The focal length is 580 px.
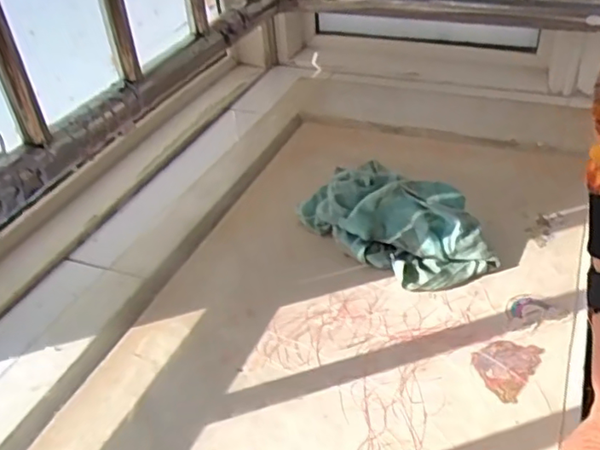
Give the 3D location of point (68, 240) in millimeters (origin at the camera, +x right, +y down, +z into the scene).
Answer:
(-234, 16, 586)

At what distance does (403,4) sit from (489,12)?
11.2 cm

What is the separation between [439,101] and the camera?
77.7 centimetres

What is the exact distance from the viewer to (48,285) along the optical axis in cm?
54.3

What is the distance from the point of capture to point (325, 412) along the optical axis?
41.5cm

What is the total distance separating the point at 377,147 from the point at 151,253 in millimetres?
306

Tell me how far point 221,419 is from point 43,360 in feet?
0.534

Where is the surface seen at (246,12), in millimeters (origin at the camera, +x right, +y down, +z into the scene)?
(-67, -267, 727)

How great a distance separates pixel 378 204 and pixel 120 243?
0.858 ft

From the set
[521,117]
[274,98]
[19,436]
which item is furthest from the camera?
[274,98]

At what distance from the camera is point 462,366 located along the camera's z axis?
43.7 cm

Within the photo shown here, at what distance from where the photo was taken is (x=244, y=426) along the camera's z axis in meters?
0.410

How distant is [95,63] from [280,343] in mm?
422

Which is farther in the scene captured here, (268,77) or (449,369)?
(268,77)

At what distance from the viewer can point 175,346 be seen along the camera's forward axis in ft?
1.567

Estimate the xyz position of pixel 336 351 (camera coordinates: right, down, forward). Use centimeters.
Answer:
(2.9, 10.0, 45.8)

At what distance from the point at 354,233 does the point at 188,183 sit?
9.13 inches

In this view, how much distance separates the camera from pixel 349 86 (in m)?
0.842

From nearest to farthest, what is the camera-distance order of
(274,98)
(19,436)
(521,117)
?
(19,436) < (521,117) < (274,98)

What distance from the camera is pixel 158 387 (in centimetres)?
44.7

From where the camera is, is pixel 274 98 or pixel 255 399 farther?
pixel 274 98

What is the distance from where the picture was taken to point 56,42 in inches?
25.25

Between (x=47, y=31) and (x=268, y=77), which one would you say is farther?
(x=268, y=77)
